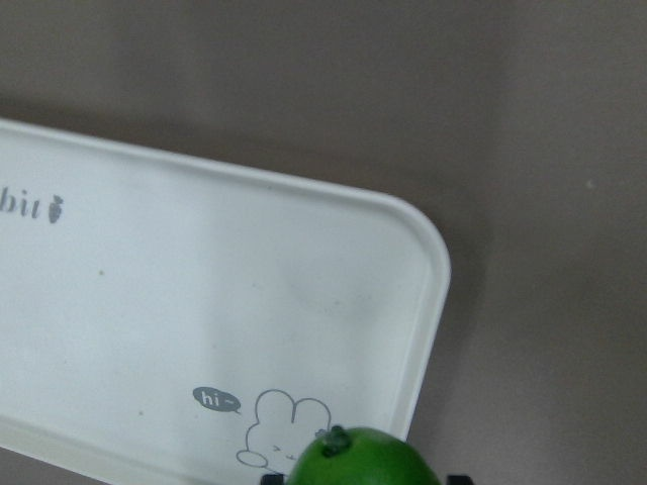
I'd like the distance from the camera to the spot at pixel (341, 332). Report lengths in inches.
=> That's 9 in.
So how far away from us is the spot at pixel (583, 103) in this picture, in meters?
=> It's 0.17 m away.
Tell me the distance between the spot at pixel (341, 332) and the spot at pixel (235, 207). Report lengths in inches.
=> Estimated: 3 in.
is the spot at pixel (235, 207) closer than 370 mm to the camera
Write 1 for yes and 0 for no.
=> 1
